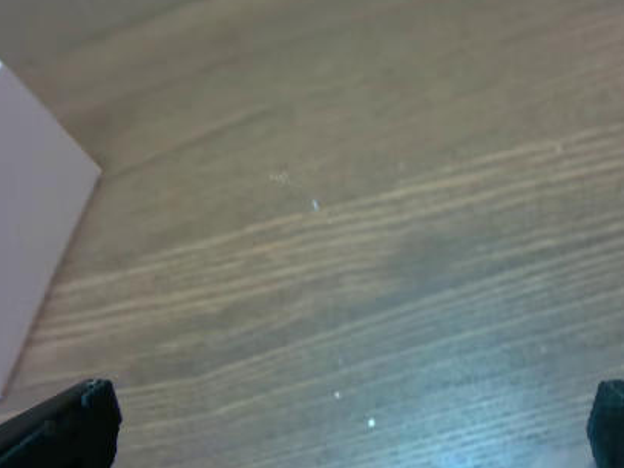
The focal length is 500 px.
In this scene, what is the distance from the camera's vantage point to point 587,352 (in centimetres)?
20.3

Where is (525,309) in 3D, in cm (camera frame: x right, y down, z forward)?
(9.9, 3.5, 22.3)

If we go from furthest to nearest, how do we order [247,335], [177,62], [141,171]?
[177,62] > [141,171] > [247,335]

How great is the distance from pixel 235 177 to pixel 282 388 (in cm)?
16.2

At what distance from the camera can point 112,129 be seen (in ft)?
1.46

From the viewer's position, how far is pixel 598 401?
89 mm

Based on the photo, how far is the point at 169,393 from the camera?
259 mm

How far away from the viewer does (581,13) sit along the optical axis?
340 mm

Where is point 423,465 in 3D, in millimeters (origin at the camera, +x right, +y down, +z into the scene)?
(46, 94, 199)

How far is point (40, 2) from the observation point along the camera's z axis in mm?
568

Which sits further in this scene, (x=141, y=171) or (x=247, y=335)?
(x=141, y=171)

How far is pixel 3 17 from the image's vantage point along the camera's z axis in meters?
0.58

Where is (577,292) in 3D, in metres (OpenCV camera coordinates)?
(0.122, 0.027, 0.219)

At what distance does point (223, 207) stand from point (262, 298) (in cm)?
8.4

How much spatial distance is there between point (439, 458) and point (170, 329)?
0.16 metres

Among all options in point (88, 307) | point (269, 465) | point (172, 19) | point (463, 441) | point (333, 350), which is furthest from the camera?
point (172, 19)

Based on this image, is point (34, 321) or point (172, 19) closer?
point (34, 321)

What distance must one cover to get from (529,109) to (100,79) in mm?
420

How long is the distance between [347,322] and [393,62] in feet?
0.72

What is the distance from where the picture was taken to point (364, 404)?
222mm

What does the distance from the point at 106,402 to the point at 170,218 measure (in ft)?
0.84

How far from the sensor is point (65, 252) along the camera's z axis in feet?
1.17

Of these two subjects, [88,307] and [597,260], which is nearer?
[597,260]
